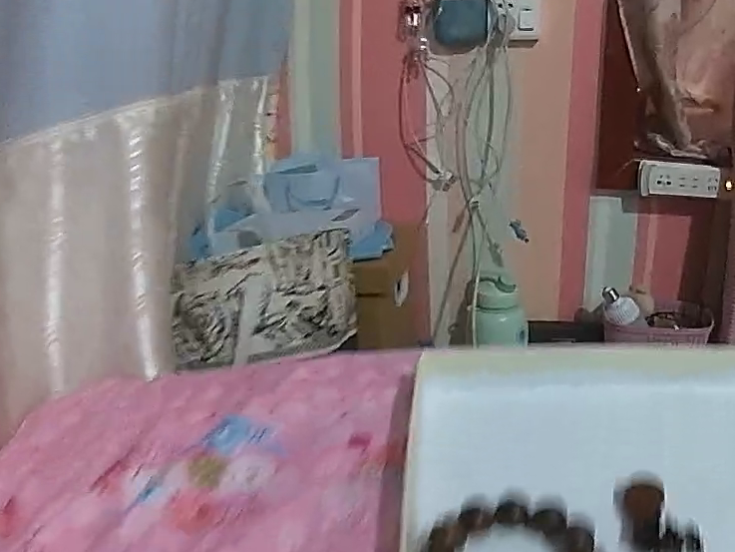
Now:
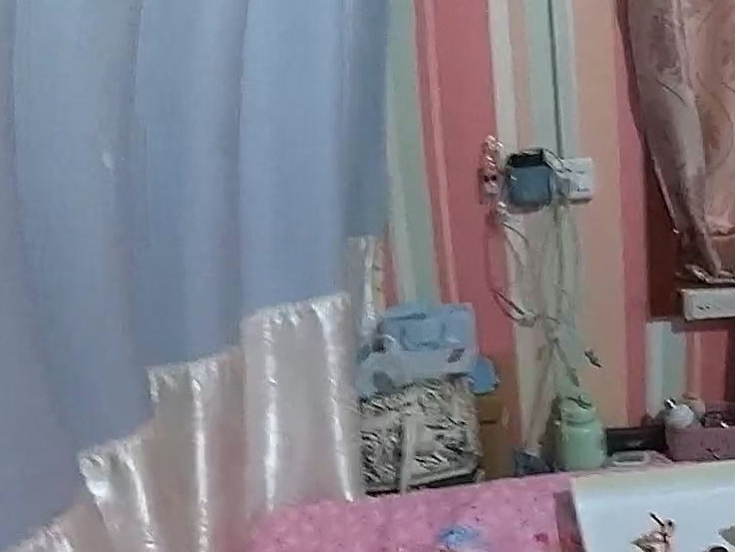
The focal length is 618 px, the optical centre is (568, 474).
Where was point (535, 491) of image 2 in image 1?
[375, 372]
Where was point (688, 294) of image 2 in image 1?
[646, 166]
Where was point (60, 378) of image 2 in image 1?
out of view
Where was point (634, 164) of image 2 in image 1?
[594, 6]
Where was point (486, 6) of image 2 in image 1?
out of view
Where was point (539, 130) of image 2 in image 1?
out of view
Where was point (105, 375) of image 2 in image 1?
out of view
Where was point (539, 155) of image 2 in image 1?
out of view
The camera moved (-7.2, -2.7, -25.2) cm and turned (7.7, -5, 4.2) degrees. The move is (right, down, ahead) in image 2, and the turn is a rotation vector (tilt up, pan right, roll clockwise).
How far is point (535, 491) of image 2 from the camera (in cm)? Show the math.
Same point in image 1: (375, 372)
Lens distortion: too large to triangulate
Estimated depth ~ 71.7 cm
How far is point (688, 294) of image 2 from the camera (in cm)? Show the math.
Same point in image 1: (646, 166)
Lens distortion: too large to triangulate
Estimated depth ~ 125.7 cm
